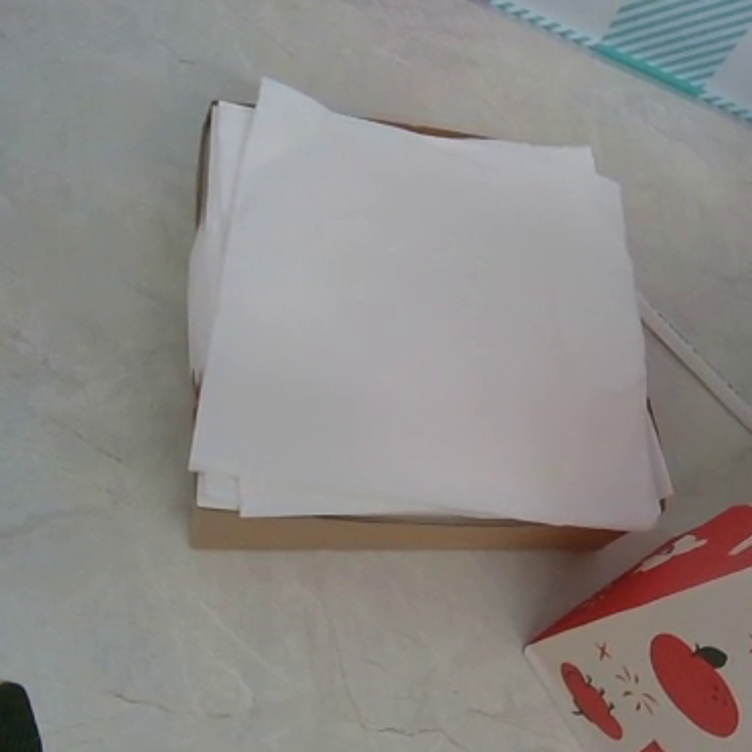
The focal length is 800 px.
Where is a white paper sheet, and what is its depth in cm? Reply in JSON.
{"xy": [428, 345], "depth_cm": 35.2}
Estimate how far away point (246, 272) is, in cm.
34.1
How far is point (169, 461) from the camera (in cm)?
36.1
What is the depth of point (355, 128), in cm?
39.1
